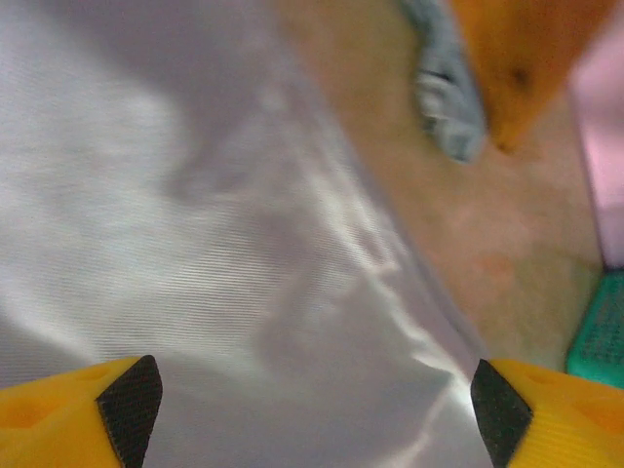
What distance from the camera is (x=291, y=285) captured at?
0.214 meters

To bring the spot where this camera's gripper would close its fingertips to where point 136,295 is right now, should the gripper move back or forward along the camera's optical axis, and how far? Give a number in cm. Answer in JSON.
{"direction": "forward", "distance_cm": 6.6}

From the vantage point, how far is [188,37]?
0.165m

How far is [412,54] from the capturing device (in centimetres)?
26.2

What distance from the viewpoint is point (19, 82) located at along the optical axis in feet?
0.426

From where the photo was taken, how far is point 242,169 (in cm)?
18.8

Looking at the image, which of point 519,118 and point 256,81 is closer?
point 256,81

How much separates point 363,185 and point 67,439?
0.206 m

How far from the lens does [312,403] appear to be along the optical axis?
9.16 inches

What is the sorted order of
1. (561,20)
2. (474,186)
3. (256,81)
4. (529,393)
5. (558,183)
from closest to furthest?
(529,393)
(256,81)
(561,20)
(474,186)
(558,183)

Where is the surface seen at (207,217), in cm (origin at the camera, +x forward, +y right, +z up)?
(17.8, -4.9, 0.7)

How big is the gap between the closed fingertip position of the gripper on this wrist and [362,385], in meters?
0.184

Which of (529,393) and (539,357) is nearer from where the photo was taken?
(529,393)

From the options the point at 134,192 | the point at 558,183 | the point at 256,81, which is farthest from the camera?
the point at 558,183

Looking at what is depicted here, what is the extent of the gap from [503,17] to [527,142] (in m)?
0.212

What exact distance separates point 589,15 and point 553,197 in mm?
222

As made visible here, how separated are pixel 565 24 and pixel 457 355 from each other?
26.5 cm

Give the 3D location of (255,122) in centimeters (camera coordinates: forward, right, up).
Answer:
(19.0, -2.8, 5.5)

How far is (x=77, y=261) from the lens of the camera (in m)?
0.146

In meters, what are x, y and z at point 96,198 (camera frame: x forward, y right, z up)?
(0.148, -0.084, 0.014)

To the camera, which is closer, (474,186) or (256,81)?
(256,81)

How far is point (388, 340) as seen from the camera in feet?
0.903

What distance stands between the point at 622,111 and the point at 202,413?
1.820ft

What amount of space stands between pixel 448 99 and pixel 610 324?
0.490m

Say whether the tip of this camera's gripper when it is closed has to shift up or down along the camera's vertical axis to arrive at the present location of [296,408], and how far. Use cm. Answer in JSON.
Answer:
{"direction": "down", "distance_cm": 7.3}

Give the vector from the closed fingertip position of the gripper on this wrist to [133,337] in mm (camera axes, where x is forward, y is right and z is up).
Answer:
(67, -77, -14)

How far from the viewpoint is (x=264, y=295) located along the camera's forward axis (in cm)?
20.3
